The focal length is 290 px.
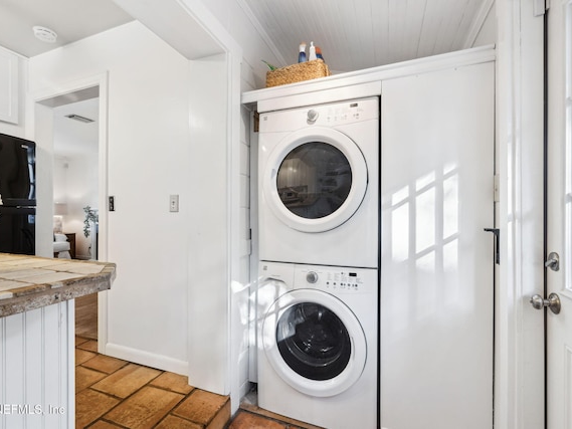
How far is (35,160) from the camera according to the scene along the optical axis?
7.83 feet

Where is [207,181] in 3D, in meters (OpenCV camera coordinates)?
(-0.44, -0.19, 1.63)

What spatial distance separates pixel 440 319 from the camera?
1.39 m

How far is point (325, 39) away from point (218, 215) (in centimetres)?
153

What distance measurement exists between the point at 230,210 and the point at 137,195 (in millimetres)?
830

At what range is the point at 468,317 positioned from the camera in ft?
4.45

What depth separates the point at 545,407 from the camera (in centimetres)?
117

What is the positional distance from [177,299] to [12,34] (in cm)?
229

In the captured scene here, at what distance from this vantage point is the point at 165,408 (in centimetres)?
153

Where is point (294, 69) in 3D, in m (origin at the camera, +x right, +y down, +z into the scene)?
(0.04, -0.83, 1.69)

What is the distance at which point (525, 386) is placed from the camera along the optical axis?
118 cm

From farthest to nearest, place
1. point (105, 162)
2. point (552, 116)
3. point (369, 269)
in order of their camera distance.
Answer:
point (105, 162)
point (369, 269)
point (552, 116)

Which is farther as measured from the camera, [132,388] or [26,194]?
[26,194]

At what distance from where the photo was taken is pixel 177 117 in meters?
1.88

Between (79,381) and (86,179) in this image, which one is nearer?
(79,381)

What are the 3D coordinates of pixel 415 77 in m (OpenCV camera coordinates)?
(0.62, -0.65, 1.43)

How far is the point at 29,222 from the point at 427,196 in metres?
2.83

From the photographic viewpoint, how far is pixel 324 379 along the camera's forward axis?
60.4 inches

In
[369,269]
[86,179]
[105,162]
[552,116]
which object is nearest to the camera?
[552,116]

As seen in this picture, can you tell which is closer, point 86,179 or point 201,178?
point 201,178

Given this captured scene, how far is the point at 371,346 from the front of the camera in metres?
1.46

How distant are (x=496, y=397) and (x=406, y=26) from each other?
85.4 inches

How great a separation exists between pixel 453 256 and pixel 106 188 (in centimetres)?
221
